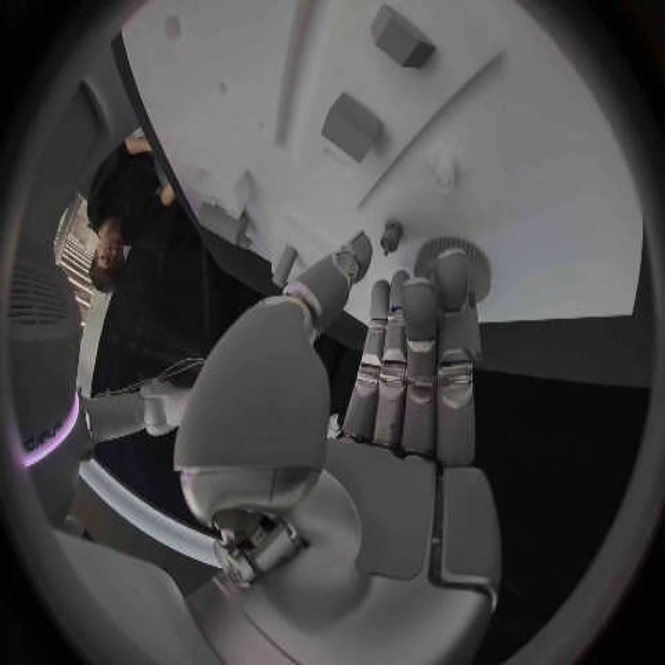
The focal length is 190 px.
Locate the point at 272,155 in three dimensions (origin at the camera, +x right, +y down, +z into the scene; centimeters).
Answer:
(-4.8, -10.4, 11.4)

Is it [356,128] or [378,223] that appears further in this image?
[378,223]

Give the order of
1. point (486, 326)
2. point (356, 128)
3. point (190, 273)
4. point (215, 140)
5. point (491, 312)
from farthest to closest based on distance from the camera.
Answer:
1. point (190, 273)
2. point (486, 326)
3. point (491, 312)
4. point (215, 140)
5. point (356, 128)

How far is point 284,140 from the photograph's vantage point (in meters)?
0.100

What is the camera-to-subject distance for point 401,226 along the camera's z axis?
12.8 centimetres

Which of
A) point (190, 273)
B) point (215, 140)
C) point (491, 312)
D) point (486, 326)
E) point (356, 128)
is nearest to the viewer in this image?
point (356, 128)

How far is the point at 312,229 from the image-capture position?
0.174 metres

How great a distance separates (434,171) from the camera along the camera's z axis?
8.1cm

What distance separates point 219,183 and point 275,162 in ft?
0.229

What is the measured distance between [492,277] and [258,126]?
183 mm

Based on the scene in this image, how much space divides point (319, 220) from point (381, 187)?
0.069 meters

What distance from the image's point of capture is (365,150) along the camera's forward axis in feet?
0.221

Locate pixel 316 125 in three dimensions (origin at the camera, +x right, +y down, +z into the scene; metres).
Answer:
(-0.012, -0.093, 0.084)

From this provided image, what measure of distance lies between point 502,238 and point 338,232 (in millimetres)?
129

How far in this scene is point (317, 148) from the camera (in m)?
0.098

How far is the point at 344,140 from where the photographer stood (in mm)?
66

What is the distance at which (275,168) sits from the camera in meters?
0.124

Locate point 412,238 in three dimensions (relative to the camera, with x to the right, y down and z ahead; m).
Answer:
(0.057, -0.056, 0.133)

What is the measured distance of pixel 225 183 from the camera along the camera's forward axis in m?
0.138

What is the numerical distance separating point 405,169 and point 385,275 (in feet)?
0.349

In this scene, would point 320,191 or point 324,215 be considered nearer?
point 320,191

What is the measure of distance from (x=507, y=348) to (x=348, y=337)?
17.00 inches
